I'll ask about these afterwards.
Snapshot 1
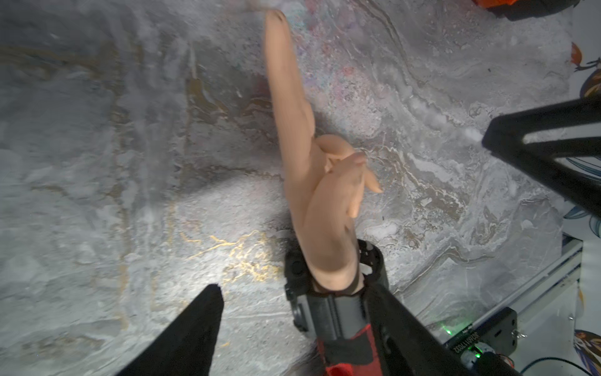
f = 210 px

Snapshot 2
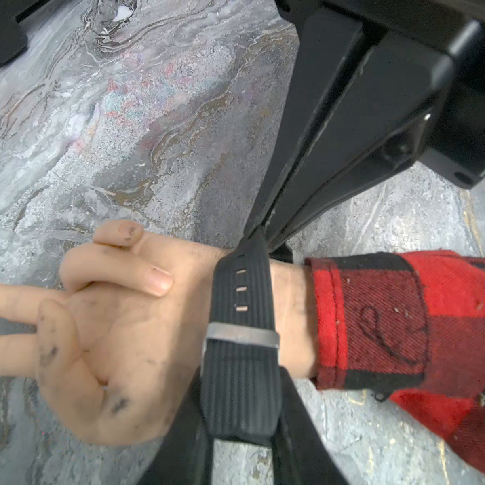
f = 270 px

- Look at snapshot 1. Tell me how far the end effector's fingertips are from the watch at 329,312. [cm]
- 4.7 centimeters
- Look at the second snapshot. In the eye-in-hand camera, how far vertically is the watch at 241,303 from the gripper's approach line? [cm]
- up 2.7 centimeters
